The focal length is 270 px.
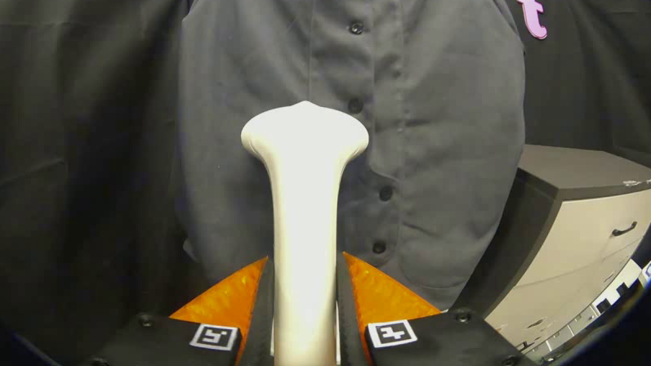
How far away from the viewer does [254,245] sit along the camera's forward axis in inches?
12.27

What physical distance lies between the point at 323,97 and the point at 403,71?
95 mm

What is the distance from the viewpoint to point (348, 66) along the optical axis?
0.257 m

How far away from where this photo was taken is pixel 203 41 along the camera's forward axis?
9.06 inches

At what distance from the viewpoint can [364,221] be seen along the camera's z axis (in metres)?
0.298

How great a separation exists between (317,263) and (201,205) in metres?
0.213

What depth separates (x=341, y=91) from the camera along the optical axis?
0.873 ft

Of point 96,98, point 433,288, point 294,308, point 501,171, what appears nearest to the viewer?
point 294,308

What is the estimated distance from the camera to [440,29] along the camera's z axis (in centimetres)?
24.6

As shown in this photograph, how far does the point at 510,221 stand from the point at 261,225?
33.4 centimetres

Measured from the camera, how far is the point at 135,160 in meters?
0.670

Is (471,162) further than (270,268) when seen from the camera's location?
Yes

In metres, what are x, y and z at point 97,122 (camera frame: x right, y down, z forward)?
(-0.591, -0.157, 0.489)

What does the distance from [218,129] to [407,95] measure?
209 millimetres

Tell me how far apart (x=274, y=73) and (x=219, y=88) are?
0.206 feet

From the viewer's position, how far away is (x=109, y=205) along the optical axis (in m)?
0.573

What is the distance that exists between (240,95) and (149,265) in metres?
0.818

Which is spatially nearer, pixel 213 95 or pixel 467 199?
pixel 213 95

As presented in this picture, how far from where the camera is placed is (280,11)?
0.242 m

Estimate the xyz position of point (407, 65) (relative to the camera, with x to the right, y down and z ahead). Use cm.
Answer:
(9.4, -14.4, 25.8)

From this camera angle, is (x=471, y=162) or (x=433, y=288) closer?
(x=471, y=162)

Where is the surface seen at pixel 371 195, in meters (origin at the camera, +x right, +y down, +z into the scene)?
(0.050, 0.017, 0.289)

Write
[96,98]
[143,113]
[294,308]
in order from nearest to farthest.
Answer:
[294,308]
[96,98]
[143,113]
